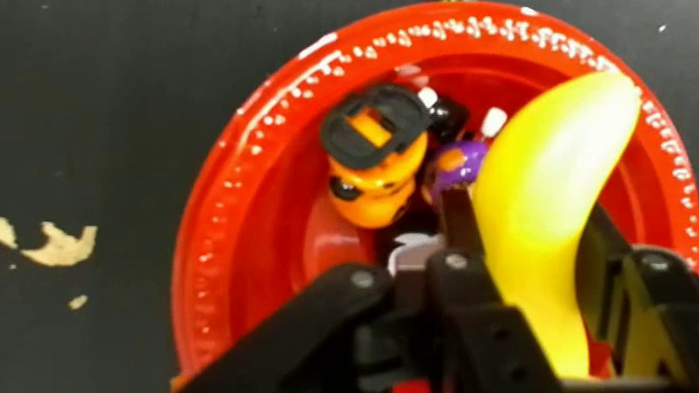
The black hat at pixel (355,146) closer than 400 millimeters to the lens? Yes
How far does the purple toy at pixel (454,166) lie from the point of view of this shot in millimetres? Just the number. 200
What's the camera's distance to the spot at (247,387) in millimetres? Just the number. 95
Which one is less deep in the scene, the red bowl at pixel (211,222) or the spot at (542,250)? spot at (542,250)
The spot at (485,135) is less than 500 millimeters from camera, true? Yes
